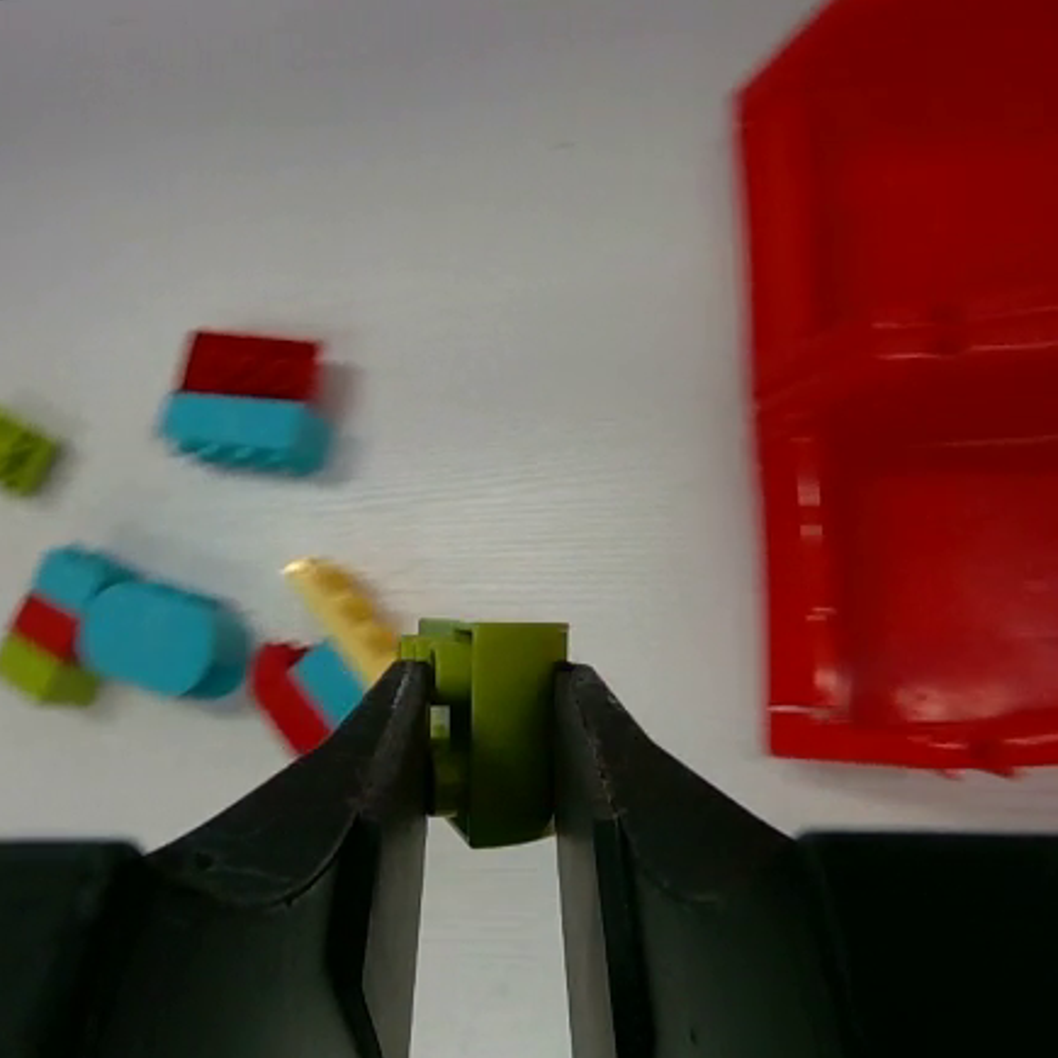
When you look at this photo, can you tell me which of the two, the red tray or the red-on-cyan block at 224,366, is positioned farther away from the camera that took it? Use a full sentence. Of the red tray and the red-on-cyan block at 224,366, the one farther from the camera is the red-on-cyan block.
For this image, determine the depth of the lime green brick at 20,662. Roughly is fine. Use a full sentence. Along the camera's viewing axis, the lime green brick at 20,662 is 39 centimetres out.
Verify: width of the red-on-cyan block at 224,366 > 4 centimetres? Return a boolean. False
